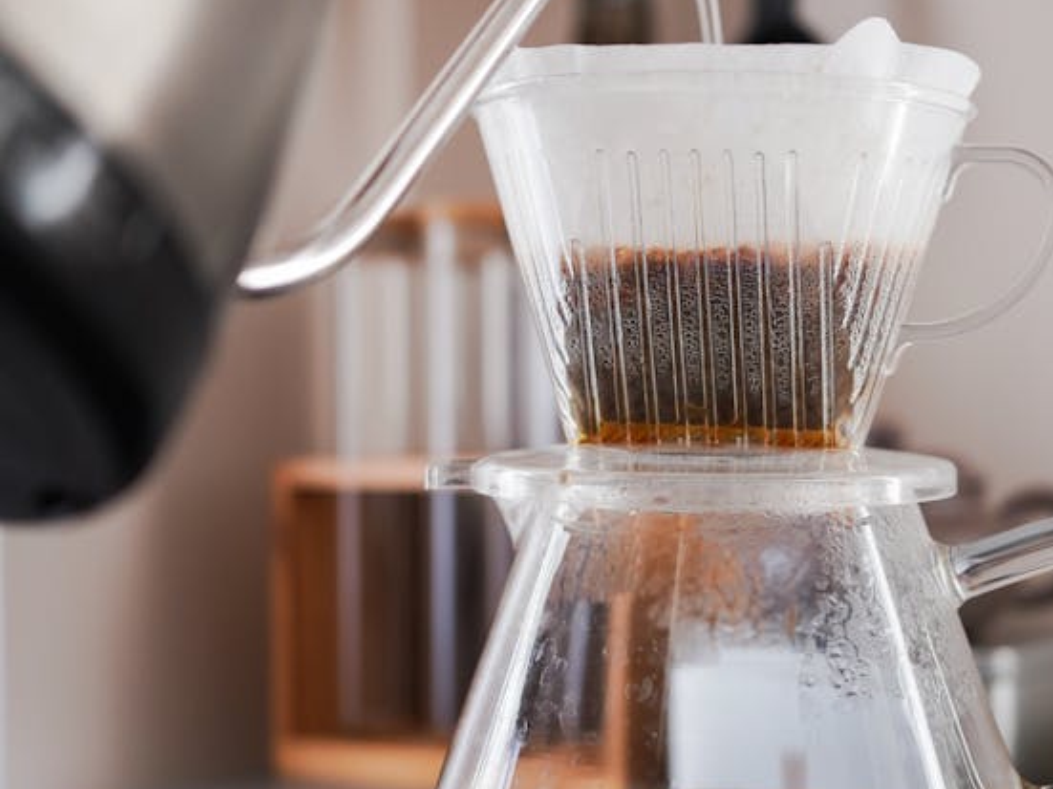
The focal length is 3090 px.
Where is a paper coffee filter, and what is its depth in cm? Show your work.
Position in the image: (765, 62)
Endpoints: (503, 65), (977, 65)
Apparent size = 977 - 503 = 474 px
Real size ~ 8.3 cm
Depth = focal length * real size / apparent size = 3090 * 8.3 / 474 = 54.1 cm
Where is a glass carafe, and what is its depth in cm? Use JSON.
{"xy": [757, 709], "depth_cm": 55.6}
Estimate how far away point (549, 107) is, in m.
0.55
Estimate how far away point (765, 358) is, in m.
0.55
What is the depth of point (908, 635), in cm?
56.1
